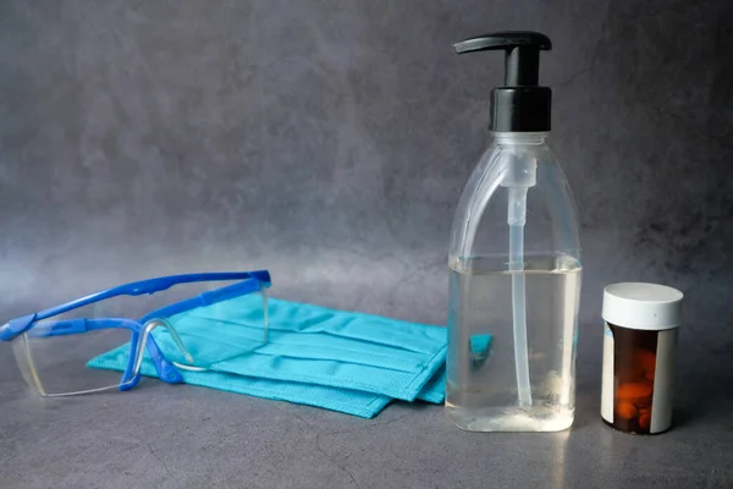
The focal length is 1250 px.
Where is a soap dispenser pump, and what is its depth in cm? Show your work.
Position in the image: (516, 263)
Edge pixels: (512, 428), (519, 32)
Apparent size = √((519 − 512)² + (428 − 32)²) = 396 px
Physical size ≈ 18.8 cm
Distance = focal length × physical size / apparent size = 1250 × 18.8 / 396 = 59.3 cm
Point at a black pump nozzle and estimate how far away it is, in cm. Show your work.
Position in the image: (517, 81)
Edge pixels: (503, 32), (530, 131)
Apparent size = √((530 − 503)² + (131 − 32)²) = 103 px
Physical size ≈ 4.6 cm
Distance = focal length × physical size / apparent size = 1250 × 4.6 / 103 = 55.8 cm
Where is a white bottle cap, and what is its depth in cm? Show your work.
Position in the image: (643, 306)
Edge pixels: (604, 302), (681, 309)
Apparent size = √((681 − 604)² + (309 − 302)²) = 77 px
Physical size ≈ 3.5 cm
Distance = focal length × physical size / apparent size = 1250 × 3.5 / 77 = 56.8 cm
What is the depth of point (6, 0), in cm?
83.2
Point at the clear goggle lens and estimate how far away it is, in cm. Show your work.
Position in the image: (154, 318)
Edge pixels: (17, 362), (266, 308)
Apparent size = √((266 − 17)² + (362 − 308)²) = 255 px
Physical size ≈ 13.7 cm
Distance = focal length × physical size / apparent size = 1250 × 13.7 / 255 = 67.2 cm
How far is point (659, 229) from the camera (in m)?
0.788
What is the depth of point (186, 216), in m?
0.836
